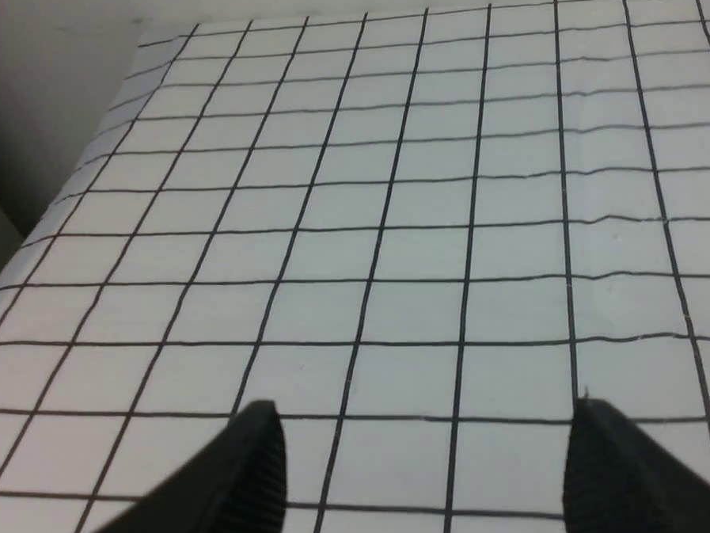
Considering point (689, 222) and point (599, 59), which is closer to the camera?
point (689, 222)

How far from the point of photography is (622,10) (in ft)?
1.587

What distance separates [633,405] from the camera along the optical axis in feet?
0.873

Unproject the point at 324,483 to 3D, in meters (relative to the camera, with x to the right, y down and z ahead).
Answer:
(-0.011, 0.082, 0.271)

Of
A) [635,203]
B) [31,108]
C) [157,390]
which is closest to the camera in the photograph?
[157,390]

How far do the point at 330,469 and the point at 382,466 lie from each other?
0.020 m

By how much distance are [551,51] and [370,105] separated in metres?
0.125

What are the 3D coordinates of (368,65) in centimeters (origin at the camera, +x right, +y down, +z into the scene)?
(1.0, -13.9, 49.7)

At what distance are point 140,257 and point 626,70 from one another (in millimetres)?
307

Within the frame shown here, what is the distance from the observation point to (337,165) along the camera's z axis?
420mm

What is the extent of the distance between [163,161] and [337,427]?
240 mm

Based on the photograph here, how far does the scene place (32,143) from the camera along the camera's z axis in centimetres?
72.9

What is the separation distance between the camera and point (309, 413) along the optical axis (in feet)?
0.971

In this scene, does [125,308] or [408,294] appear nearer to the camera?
[408,294]

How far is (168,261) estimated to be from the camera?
1.263 feet

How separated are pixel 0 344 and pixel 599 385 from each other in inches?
11.10

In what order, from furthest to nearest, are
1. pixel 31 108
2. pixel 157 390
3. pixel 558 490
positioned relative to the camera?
pixel 31 108
pixel 157 390
pixel 558 490

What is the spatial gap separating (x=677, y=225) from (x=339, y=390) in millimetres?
177

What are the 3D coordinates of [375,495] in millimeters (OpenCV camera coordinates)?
(8, 84, 263)

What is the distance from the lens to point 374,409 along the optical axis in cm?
29.0

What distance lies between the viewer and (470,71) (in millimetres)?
465

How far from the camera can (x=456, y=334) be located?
310 mm

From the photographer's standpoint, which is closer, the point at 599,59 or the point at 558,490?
the point at 558,490
